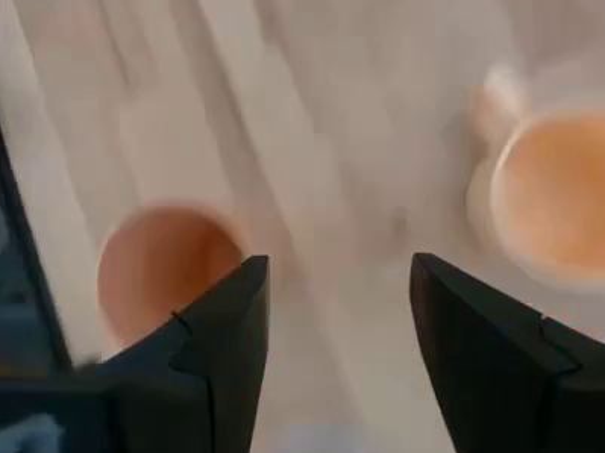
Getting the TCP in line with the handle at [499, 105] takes 9 centimeters to the right and 1 centimeter up.
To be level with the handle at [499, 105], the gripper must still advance 15 centimeters.
